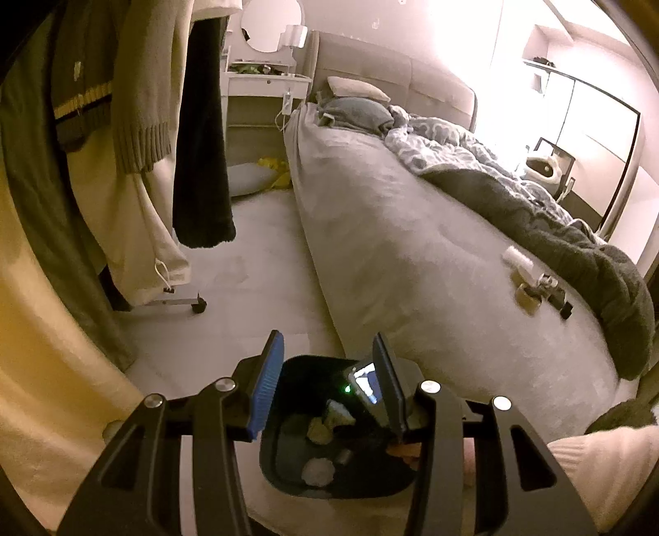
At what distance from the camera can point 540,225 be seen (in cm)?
48.6

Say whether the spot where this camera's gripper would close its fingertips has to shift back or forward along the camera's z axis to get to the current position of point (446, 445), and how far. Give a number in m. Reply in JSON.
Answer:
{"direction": "back", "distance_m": 0.079}

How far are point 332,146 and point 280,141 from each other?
0.89 metres

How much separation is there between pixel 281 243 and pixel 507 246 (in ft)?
2.68

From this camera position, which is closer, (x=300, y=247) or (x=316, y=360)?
(x=316, y=360)

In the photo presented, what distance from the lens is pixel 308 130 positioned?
108.8 centimetres

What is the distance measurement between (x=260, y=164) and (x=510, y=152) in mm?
2254

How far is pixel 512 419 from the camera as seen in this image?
0.06 metres

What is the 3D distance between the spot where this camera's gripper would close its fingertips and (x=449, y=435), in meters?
0.08

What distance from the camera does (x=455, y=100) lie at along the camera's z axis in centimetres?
154.5

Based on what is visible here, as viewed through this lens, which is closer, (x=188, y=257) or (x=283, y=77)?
(x=188, y=257)

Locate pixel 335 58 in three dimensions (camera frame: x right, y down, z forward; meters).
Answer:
(0.052, -1.398, 1.213)

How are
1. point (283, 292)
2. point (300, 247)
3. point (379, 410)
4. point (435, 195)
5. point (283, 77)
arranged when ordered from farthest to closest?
point (283, 77)
point (300, 247)
point (283, 292)
point (435, 195)
point (379, 410)

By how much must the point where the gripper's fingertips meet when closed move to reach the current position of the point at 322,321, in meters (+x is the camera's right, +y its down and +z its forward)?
(-0.014, 0.115, 0.638)

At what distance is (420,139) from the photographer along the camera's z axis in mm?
1054

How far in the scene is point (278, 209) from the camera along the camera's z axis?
1.22 m

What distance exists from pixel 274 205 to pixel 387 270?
942mm

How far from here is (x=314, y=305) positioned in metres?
0.81

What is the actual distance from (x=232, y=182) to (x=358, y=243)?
2.989ft

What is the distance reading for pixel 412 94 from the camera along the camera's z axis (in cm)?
145.4

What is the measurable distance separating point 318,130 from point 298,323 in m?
0.84

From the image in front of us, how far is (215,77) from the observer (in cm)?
31.6

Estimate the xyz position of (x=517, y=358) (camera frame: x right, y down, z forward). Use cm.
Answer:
(24.1, 10.8, 23.9)

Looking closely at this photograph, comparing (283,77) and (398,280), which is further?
(283,77)

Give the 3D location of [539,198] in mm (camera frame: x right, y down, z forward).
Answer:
(1203, -422, 1012)

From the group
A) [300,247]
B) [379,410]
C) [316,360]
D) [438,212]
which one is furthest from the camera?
[300,247]

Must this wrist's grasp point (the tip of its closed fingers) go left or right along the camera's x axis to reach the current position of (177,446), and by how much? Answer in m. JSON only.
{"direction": "left", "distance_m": 0.052}
